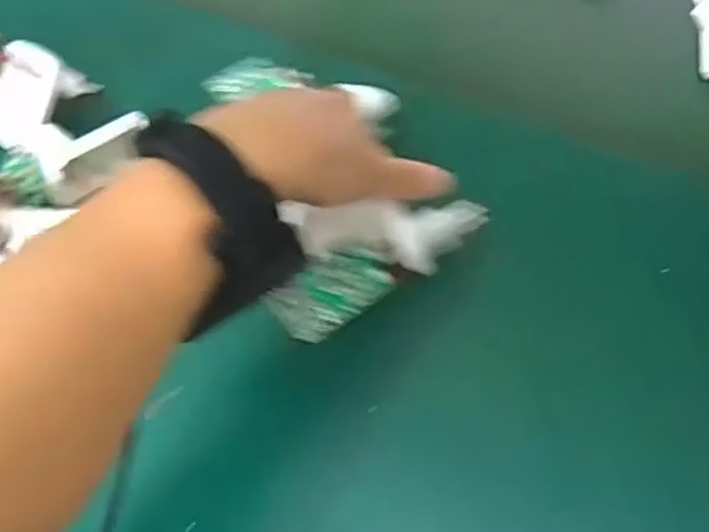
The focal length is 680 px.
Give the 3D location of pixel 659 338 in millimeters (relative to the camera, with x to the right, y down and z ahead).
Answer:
(215, 51, 449)

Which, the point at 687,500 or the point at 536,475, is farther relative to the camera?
the point at 536,475

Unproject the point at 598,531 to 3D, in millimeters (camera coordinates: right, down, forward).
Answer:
(173, 187, 458)

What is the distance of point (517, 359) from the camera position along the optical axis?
1.645 feet

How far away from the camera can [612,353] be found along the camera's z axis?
0.47 meters

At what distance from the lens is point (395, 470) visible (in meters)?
0.50

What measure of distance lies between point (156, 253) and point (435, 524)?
0.33m

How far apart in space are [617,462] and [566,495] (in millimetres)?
44

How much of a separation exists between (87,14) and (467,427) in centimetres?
62.9

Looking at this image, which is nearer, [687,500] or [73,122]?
[687,500]

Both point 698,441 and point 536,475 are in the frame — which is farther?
point 536,475

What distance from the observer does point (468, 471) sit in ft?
1.63

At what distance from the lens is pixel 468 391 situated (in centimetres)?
51.0

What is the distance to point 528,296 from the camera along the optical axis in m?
0.50

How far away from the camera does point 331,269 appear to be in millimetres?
375

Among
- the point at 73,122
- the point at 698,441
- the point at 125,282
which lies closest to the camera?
the point at 125,282

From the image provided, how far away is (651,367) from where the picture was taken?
0.45 metres

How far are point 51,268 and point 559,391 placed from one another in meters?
0.37

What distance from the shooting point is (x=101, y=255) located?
9.50 inches

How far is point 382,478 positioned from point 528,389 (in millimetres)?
126

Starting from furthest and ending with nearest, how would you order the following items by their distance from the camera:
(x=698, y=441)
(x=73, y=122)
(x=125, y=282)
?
(x=73, y=122)
(x=698, y=441)
(x=125, y=282)

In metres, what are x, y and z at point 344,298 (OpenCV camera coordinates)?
(-0.003, 0.017, 0.369)
